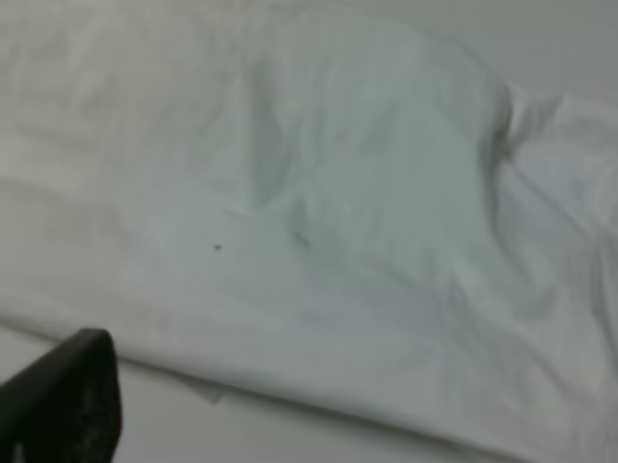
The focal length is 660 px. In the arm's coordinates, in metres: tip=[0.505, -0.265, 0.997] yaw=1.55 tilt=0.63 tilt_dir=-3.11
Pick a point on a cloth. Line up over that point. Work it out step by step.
Cloth: pixel (300, 201)
Spot straight below the gripper: (374, 366)
Error right in the image ≈ -0.041 m
Error up in the image ≈ 0.094 m
Image right, in the arm's axes = (cos(yaw), sin(yaw)) = (cos(1.55), sin(1.55)) = (0.021, 1.000)
Image up, in the arm's axes = (-sin(yaw), cos(yaw)) = (-1.000, 0.021)
Move = error right × image right + error up × image up = -0.041 × (0.021, 1.000) + 0.094 × (-1.000, 0.021) = (-0.095, -0.039) m
Goal = tip + move = (0.505, -0.265) + (-0.095, -0.039) = (0.410, -0.304) m
Distance to move = √((-0.095)² + (-0.039)²) = 0.103 m
Lined up to begin with (within 0.02 m)? 0.103 ≥ 0.02, so no
